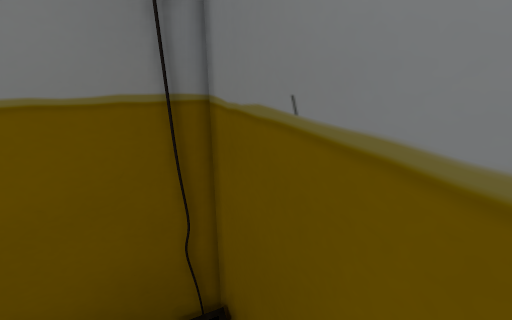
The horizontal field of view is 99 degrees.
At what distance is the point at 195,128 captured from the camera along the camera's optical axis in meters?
0.463

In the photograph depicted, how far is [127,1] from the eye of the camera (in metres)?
0.345

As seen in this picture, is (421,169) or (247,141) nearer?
(421,169)

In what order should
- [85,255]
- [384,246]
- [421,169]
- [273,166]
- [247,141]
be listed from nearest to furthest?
[421,169] < [384,246] < [273,166] < [247,141] < [85,255]

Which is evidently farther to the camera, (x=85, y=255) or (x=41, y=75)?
(x=85, y=255)

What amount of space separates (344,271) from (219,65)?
0.345m

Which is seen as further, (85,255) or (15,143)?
(85,255)

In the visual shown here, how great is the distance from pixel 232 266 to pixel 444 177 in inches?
18.89

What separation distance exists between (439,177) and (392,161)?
0.025 metres

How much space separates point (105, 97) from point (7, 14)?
0.141m

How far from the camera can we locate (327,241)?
20.2cm

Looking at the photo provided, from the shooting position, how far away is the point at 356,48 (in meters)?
0.146

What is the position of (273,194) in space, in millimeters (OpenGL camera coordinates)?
(22, -44, -279)

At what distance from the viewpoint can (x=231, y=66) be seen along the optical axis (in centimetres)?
33.0

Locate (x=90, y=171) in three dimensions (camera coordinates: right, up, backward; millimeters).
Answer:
(-301, -21, -400)

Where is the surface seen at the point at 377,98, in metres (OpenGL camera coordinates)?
(0.077, 0.039, -0.139)

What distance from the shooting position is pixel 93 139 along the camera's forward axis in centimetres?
38.6

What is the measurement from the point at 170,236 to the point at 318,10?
0.527 m

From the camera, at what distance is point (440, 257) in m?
0.122

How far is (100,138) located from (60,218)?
16.8 centimetres

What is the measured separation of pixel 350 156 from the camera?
16.4cm

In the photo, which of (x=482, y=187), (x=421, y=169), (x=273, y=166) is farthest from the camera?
(x=273, y=166)

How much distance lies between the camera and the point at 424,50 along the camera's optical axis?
0.371ft
